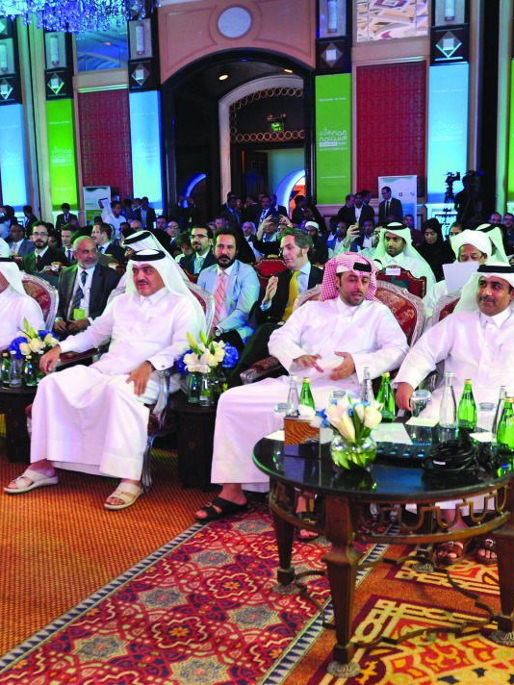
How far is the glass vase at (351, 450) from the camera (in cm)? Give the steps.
Edge pixels: (330, 452), (377, 452)
Actual size ≈ 14.5 cm
Size in the image = 377 − 330 = 47 px
Focal length ≈ 790 px
Distance = focal length × actual size ÷ size in the image = 790 × 14.5 ÷ 47 = 243.7 cm
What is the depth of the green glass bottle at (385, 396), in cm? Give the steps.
Edge pixels: (382, 373), (388, 421)
Actual size ≈ 18.8 cm
Size in the image = √((388 − 382)² + (421 − 373)²) = 48 px
Distance = focal length × actual size ÷ size in the image = 790 × 18.8 ÷ 48 = 309.4 cm
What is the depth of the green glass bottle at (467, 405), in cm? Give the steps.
Edge pixels: (469, 379), (469, 431)
Actual size ≈ 19.5 cm
Size in the image = 431 − 379 = 52 px
Distance = focal length × actual size ÷ size in the image = 790 × 19.5 ÷ 52 = 296.2 cm
